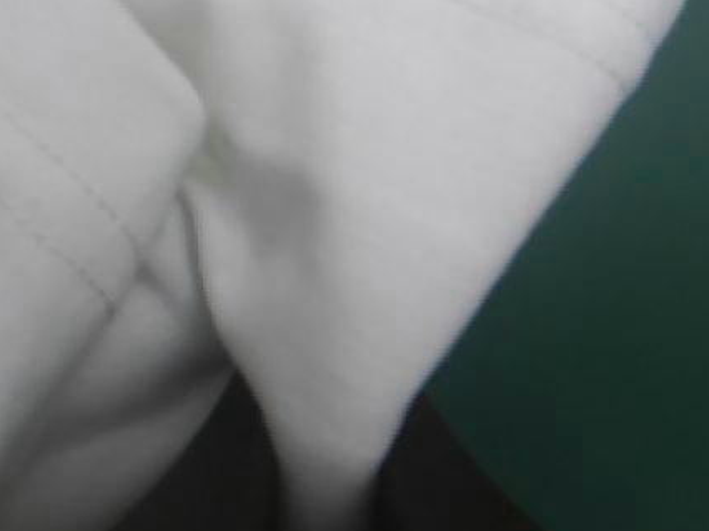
(1) Which lies at the greater depth: the spot at pixel (673, 132) or the spot at pixel (29, 297)? Answer in JSON.
Solution: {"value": "spot at pixel (673, 132)"}
(2) How far away from the viewer does the spot at pixel (391, 380) sit? Use mm. Answer in JSON.
Solution: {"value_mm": 97}
(3) distance camera the spot at pixel (606, 506)
Use mm. Answer in JSON.
Solution: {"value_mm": 194}
(4) Tell me how far into the scene the spot at pixel (541, 288) sits, measured from the camera. Use mm. Answer in JSON.
Solution: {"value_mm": 183}
(5) Say the depth of the spot at pixel (614, 153). Use mm. Answer in JSON.
Solution: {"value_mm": 180}
(6) Camera distance of the spot at pixel (653, 245)? Use mm. Answer in JSON.
Solution: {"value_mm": 185}
